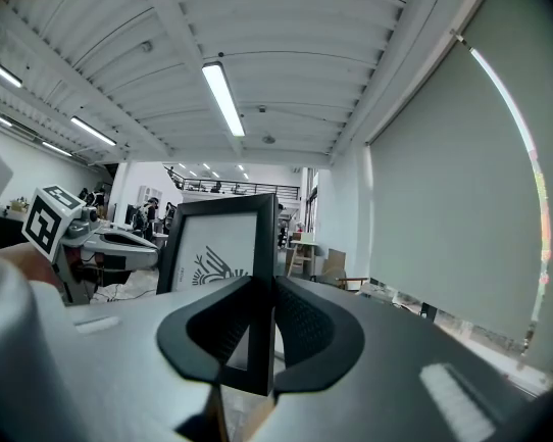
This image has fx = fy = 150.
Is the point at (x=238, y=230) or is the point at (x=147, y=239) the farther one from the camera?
Of the point at (x=238, y=230) and the point at (x=147, y=239), the one sitting further away is the point at (x=147, y=239).
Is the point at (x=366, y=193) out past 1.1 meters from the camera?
Yes
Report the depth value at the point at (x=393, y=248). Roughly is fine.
The camera sees the point at (x=393, y=248) at a depth of 1.4 meters.
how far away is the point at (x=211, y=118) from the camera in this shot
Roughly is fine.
The distance from the camera to the point at (x=211, y=118) comes out to 2.1 meters.
